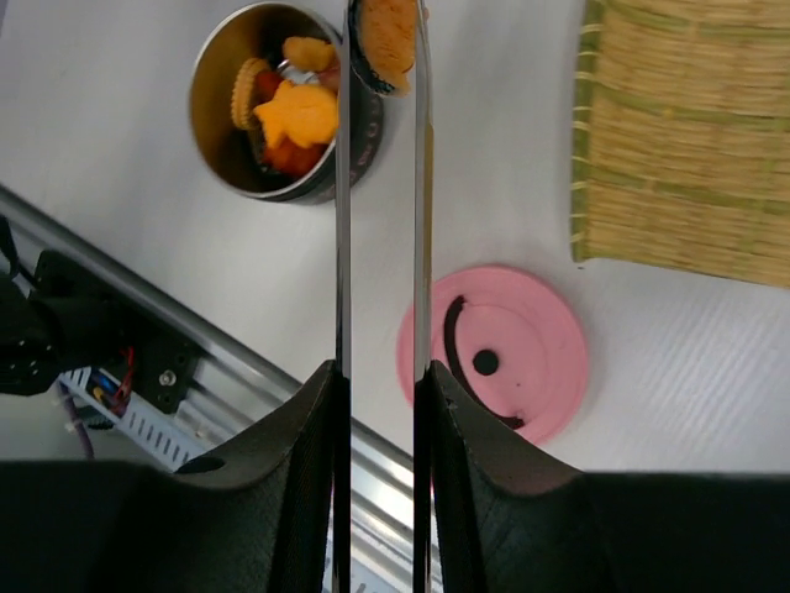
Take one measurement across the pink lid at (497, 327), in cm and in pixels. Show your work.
Physical span ≈ 11.3 cm
Endpoints: (444, 278), (579, 404)
Span in the image = √((579 - 444)² + (404 - 278)²) = 185 px
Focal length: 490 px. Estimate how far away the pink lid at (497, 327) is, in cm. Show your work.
Distance from the camera = focal length · physical span / span in the image = 490 · 11.3 / 185 = 29.9 cm
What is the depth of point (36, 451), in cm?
49.2
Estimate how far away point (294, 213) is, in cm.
36.6
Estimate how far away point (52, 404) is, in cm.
47.3
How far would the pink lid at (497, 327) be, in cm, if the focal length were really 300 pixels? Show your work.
Distance from the camera = focal length · physical span / span in the image = 300 · 11.3 / 185 = 18.3 cm
